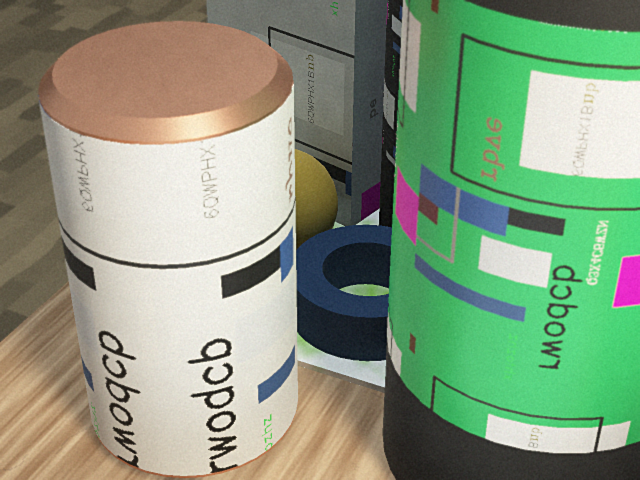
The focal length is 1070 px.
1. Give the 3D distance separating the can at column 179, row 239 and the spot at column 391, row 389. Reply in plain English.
Approximately 8.1 centimetres.
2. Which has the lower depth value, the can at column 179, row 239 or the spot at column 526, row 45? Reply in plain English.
The spot at column 526, row 45 is in front.
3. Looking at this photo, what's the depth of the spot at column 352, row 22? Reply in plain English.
37.8 centimetres or so.
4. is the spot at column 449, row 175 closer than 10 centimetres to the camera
No
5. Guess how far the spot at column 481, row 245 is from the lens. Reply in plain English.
Roughly 24.7 centimetres from the viewpoint.
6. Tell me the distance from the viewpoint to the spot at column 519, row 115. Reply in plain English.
It's about 22.4 centimetres away.
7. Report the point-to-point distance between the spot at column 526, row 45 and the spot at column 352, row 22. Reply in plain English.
Somewhere around 17.0 centimetres.
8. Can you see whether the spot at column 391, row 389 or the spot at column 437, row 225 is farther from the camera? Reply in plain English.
My answer is the spot at column 391, row 389.
